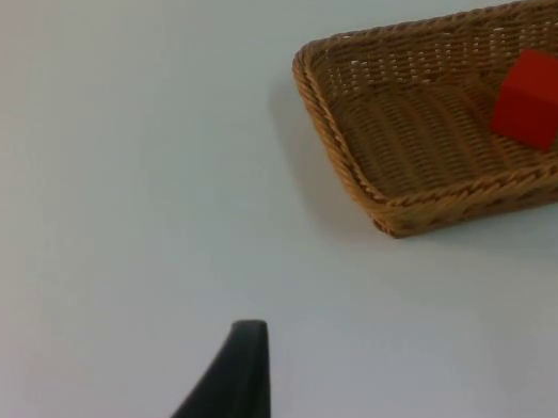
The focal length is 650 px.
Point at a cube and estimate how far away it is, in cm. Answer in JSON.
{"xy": [539, 89], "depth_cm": 48.6}
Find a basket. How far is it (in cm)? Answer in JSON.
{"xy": [399, 97], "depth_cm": 56.7}
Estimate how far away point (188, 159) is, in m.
0.537
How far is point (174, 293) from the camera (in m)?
0.453
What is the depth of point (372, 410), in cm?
39.8
